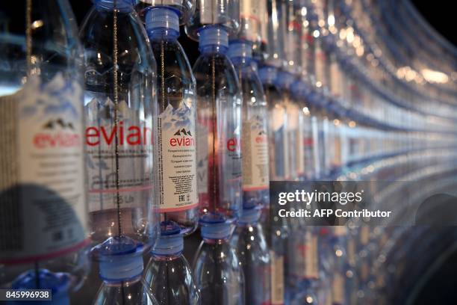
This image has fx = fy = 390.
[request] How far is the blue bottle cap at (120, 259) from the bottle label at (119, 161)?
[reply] 76 mm
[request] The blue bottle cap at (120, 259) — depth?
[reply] 307 mm
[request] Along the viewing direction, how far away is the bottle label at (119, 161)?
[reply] 310 mm
